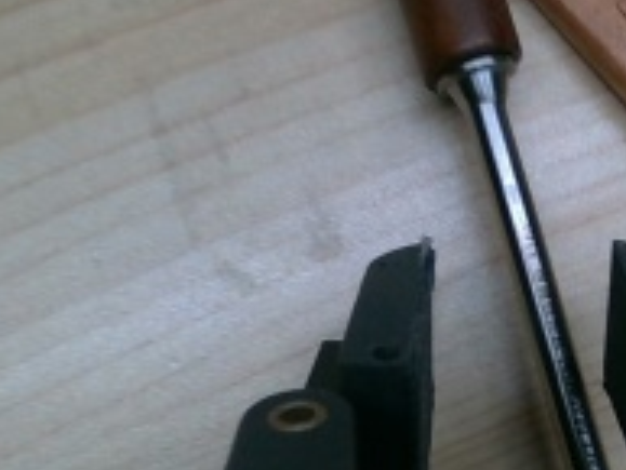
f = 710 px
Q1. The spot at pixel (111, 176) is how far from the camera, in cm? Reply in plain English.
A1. The spot at pixel (111, 176) sits 13.1 cm from the camera.

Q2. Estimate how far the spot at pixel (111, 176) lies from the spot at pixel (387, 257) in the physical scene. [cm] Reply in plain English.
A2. The segment joining the spot at pixel (387, 257) and the spot at pixel (111, 176) has a length of 5.9 cm.

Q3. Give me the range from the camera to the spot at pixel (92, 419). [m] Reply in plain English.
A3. The camera is separated from the spot at pixel (92, 419) by 0.124 m.

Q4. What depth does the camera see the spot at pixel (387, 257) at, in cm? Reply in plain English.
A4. The spot at pixel (387, 257) sits 9.5 cm from the camera.

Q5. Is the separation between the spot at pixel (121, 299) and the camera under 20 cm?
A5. yes

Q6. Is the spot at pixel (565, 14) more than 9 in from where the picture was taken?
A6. no

